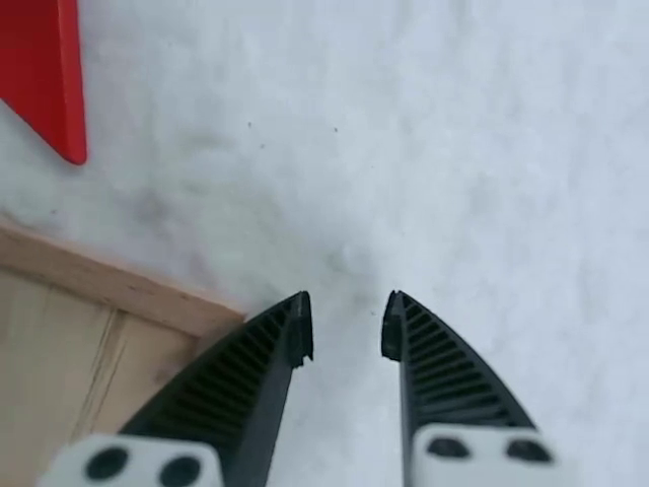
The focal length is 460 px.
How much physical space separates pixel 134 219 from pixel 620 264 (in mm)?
138

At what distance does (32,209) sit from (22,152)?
0.015m

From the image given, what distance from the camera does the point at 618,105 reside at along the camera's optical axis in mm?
127

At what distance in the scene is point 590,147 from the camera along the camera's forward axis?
0.420ft

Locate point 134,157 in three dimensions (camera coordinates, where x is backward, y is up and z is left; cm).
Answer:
(-12.1, 2.3, 5.4)

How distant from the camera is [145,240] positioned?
0.125 metres

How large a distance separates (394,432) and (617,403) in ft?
0.226

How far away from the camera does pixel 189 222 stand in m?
0.125

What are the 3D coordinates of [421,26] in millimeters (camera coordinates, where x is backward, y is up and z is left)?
(-121, 57, -22)

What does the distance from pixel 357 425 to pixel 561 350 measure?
0.212 feet

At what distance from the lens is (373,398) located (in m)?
0.135

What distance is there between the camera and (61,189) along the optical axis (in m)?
0.122

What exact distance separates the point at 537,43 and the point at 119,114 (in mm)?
112

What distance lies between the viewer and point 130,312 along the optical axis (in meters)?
0.127

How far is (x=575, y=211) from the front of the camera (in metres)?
0.130

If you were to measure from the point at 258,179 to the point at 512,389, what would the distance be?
9.7 centimetres

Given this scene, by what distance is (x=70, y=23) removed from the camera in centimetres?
11.1

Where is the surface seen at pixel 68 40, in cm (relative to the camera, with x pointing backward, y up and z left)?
(-11.1, 4.9, 6.5)
